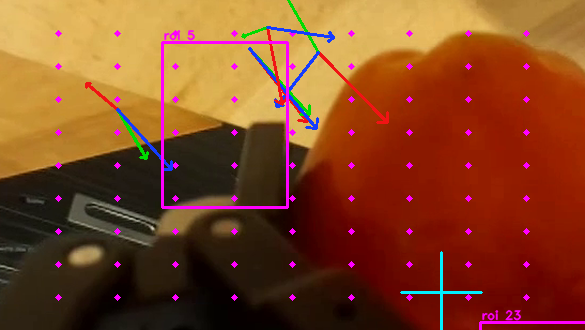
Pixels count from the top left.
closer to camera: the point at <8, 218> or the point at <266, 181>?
point at <266, 181>
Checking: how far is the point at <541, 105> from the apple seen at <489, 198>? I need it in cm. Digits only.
2.0
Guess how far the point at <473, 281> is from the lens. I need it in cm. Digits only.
11.2
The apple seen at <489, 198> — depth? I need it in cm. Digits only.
11.5
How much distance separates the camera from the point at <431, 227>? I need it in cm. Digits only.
11.5
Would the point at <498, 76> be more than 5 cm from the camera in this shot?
yes
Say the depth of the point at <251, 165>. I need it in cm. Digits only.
14.0
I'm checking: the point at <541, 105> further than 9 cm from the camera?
yes
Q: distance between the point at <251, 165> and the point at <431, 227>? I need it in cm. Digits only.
3.8
